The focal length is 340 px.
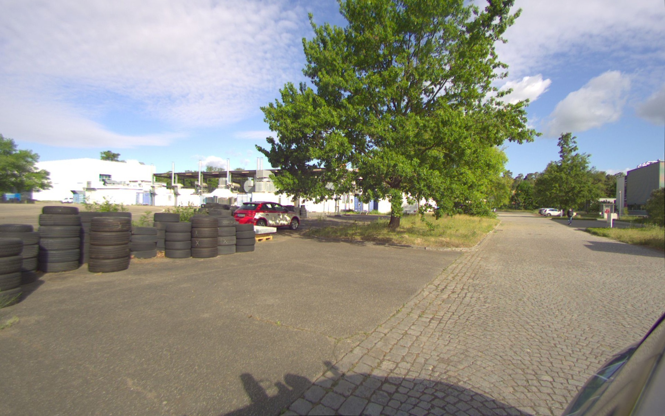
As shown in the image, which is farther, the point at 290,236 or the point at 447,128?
the point at 290,236

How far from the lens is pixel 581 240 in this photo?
15696mm

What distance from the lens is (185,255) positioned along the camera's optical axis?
29.0ft

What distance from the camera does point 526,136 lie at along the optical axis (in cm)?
1218

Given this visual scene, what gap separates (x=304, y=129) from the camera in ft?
38.9

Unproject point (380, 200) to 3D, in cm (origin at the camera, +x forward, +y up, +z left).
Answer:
(1116, 13, -171)

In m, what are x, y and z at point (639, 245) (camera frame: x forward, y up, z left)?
(13.74, -1.62, -12.44)

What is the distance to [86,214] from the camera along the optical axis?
747cm

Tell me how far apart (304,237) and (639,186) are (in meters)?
74.5

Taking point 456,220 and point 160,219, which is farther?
point 456,220

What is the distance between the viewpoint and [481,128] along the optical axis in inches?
489

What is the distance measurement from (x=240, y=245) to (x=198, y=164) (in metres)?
63.9

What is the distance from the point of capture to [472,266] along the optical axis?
881 cm

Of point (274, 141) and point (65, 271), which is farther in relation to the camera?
point (274, 141)

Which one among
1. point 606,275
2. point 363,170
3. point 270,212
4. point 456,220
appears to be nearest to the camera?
point 606,275

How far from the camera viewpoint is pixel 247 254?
9.41m

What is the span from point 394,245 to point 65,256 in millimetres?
9516

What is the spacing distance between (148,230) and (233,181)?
6359 centimetres

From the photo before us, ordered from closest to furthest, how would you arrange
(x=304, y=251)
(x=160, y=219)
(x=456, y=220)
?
(x=160, y=219)
(x=304, y=251)
(x=456, y=220)

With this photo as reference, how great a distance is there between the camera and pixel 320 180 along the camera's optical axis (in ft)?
46.3

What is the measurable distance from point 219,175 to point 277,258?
69007 mm

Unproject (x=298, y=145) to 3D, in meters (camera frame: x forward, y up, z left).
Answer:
(14.36, 2.36, 1.25)

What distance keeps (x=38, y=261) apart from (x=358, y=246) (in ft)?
27.9
